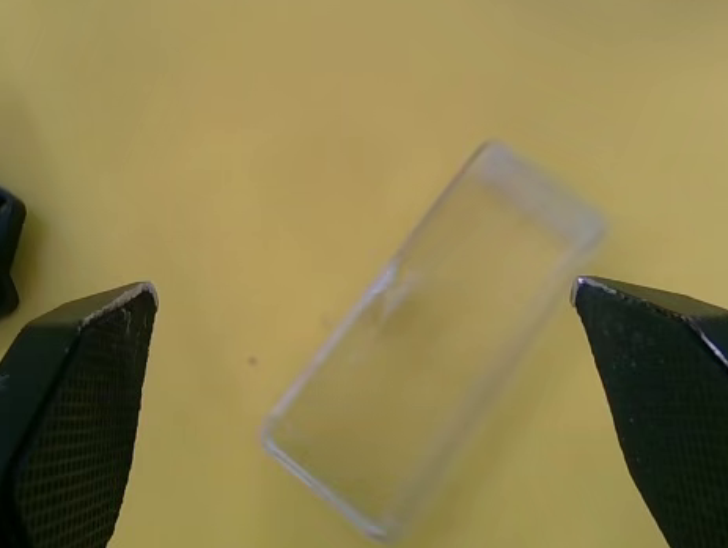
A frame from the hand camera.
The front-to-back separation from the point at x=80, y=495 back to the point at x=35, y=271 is 3.3 inches.
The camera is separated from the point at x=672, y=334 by 3.1 inches.
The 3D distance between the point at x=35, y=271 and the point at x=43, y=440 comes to 4.3 inches.
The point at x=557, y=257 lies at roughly 6.6 inches from the camera.
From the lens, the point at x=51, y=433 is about 2.4 inches away.
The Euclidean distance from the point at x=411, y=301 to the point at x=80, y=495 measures 4.1 inches.
